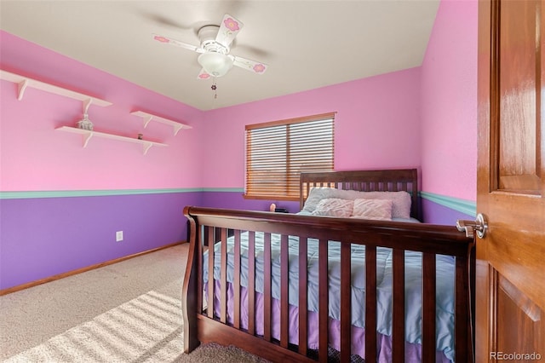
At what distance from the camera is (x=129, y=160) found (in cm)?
300

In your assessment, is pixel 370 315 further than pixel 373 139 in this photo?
No

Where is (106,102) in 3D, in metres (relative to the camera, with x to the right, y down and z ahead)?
(-1.84, -0.87, 2.57)

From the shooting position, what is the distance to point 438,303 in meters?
0.86

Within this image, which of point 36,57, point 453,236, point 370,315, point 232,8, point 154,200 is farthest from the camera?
point 154,200

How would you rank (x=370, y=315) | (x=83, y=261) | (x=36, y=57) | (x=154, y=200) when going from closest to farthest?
(x=370, y=315), (x=36, y=57), (x=83, y=261), (x=154, y=200)

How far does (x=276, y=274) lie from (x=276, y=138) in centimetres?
257

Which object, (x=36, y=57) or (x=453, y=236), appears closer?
(x=453, y=236)

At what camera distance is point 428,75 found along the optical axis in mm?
2096

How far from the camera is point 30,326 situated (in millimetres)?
1614

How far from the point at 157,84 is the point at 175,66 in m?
0.67

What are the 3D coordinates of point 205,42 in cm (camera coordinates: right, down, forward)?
(-53, -110, 184)

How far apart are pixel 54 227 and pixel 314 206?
106 inches

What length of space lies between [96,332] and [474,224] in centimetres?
216

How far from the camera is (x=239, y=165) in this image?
374 cm

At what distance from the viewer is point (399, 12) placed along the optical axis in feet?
5.60

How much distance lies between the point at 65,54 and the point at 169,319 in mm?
2718

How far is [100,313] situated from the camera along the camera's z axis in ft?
5.85

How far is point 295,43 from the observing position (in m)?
2.10

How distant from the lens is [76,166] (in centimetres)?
250

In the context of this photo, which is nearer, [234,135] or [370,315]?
[370,315]

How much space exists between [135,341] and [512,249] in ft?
6.26

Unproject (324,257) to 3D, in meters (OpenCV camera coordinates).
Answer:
(0.23, 0.34, 1.03)
